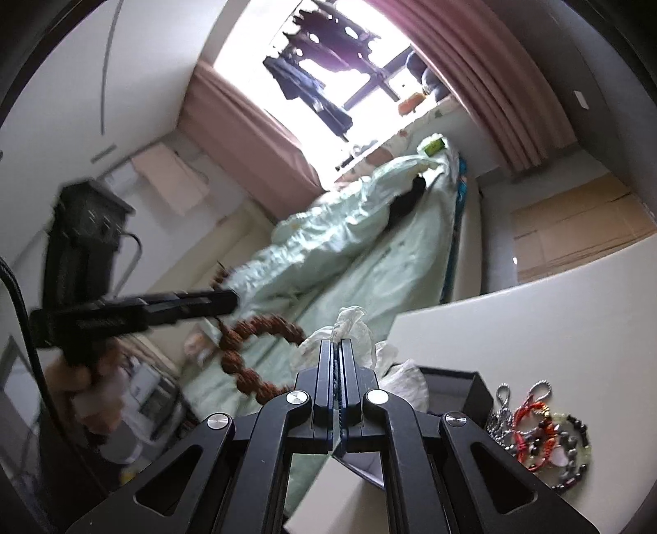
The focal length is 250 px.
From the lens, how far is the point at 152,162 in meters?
1.799

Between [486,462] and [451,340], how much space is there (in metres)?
0.248

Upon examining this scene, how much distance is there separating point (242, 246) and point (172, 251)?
2.310 feet

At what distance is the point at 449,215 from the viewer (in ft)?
2.381

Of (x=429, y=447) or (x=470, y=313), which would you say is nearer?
(x=429, y=447)

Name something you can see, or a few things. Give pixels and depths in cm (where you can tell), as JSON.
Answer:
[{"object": "black jewelry box", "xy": [460, 387], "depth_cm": 16.9}, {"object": "crumpled white tissue", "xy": [357, 329], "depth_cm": 13.3}, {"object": "white table", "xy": [553, 312]}]

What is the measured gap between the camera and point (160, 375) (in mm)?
1430

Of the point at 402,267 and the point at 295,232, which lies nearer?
the point at 402,267

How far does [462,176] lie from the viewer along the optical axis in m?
1.021

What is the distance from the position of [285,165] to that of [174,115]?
4.909 ft

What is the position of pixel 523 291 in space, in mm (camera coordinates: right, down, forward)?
(223, 10, 233)

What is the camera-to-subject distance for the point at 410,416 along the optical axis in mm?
68

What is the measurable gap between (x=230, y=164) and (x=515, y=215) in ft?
7.838

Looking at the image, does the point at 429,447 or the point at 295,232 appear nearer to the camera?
the point at 429,447

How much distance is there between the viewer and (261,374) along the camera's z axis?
0.598 metres

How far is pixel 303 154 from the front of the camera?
178.0 cm

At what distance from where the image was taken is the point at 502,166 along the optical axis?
1127 mm

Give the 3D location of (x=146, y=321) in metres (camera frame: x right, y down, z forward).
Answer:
(-0.106, 0.022, 0.115)
